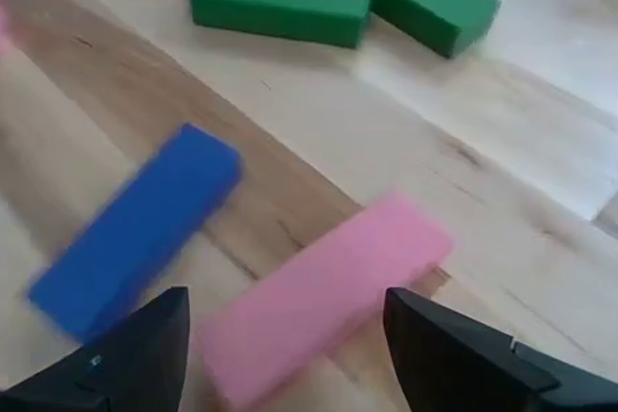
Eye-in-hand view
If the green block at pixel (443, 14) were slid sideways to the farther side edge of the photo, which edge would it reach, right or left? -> left
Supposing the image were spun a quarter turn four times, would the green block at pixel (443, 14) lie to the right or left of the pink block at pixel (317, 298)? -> right
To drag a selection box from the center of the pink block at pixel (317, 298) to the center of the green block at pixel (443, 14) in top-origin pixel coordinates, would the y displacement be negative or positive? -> negative
